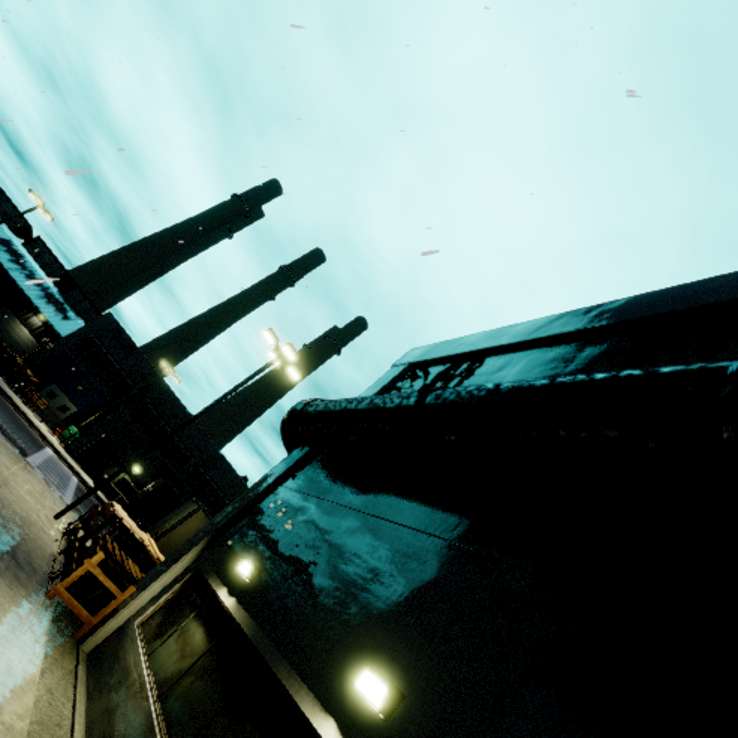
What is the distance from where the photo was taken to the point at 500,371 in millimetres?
10004

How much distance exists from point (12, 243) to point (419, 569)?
190 ft

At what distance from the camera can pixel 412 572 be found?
586 cm

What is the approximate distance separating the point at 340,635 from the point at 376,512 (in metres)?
2.35

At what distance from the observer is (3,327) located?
159 feet

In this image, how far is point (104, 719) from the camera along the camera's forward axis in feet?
22.6

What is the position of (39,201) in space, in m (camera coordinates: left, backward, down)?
(24.37, -36.84, -12.25)

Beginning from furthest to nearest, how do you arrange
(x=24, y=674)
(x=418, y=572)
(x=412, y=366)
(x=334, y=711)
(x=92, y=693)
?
(x=412, y=366)
(x=92, y=693)
(x=24, y=674)
(x=418, y=572)
(x=334, y=711)

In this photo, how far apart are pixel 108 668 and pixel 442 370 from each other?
9178 millimetres

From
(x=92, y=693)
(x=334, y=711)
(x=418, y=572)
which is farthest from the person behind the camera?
(x=92, y=693)

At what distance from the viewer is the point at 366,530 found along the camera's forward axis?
741 centimetres

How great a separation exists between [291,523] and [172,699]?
341 cm

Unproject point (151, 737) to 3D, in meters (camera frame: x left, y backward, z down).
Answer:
(2.75, -5.89, 4.72)

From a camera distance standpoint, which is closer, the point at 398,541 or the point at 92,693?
the point at 398,541

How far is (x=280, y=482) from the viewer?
11.3 meters

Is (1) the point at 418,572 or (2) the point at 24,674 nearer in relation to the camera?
(1) the point at 418,572

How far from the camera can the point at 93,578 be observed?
446 inches

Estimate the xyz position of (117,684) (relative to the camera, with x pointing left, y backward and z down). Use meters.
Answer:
(4.06, -7.55, 5.16)

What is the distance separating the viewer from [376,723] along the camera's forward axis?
4240 mm

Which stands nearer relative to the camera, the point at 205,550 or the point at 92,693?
the point at 92,693

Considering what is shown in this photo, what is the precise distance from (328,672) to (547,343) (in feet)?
23.8

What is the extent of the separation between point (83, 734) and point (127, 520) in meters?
8.60

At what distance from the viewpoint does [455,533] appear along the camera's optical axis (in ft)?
19.9
